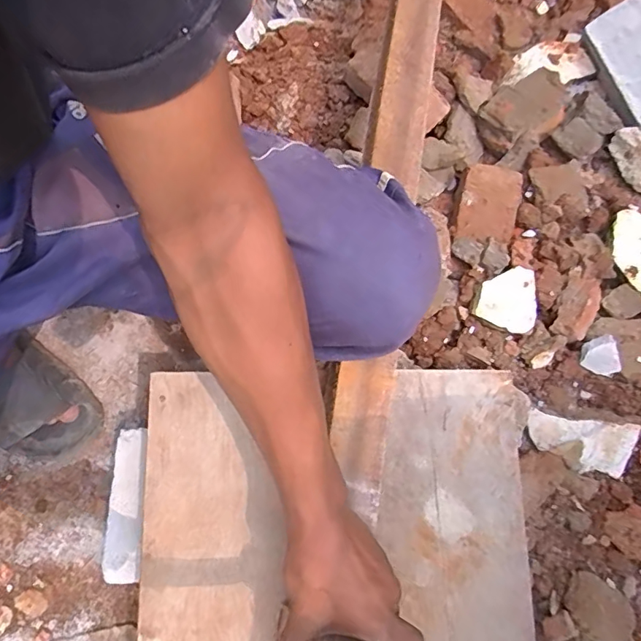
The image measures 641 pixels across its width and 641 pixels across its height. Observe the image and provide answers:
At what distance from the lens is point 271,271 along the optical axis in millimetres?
281

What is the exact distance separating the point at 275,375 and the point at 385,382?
19.4 centimetres

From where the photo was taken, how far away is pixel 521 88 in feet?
2.49

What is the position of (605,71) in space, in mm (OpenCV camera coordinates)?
(436, -380, 740)

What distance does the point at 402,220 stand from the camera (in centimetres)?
34.4

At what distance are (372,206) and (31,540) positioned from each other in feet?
1.90

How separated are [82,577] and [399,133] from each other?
637 mm

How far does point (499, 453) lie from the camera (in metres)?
0.55

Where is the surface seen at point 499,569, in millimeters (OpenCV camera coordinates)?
(190, 265, 524)

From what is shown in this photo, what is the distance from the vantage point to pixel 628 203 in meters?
0.73

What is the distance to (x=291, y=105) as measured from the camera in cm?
76.0

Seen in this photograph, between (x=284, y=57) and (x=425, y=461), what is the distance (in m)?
0.69

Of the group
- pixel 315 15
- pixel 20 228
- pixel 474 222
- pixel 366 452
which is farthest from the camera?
pixel 315 15

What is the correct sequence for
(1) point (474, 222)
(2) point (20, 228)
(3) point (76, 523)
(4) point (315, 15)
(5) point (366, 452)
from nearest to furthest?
(2) point (20, 228)
(5) point (366, 452)
(3) point (76, 523)
(1) point (474, 222)
(4) point (315, 15)

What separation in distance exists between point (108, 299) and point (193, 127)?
244mm

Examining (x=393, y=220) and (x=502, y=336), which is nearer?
(x=393, y=220)

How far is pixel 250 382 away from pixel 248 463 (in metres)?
0.21

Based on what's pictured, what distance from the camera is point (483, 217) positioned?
0.71 m

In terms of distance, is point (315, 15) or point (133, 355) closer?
point (133, 355)

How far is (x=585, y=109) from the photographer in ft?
2.33

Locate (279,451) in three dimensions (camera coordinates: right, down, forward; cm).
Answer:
(-2.8, 9.1, 33.9)

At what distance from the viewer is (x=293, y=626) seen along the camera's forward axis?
0.38 metres

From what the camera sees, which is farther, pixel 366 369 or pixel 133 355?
pixel 133 355
